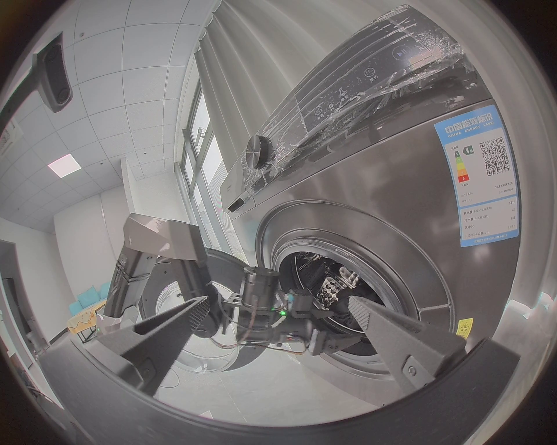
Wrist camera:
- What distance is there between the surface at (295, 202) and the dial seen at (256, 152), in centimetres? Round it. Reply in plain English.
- Roughly 11 cm in a straight line.
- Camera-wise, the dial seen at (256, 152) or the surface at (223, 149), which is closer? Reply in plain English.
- The dial seen at (256, 152), I think.
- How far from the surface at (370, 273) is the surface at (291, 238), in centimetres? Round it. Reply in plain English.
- Best guess: 15 cm.
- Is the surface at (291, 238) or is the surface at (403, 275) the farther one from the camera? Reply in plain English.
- The surface at (291, 238) sits farther back.
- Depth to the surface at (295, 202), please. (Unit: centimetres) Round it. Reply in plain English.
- It's about 23 cm away.
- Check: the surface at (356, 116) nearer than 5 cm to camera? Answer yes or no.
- No
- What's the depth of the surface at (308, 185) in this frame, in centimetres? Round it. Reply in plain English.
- The surface at (308, 185) sits about 19 cm away.
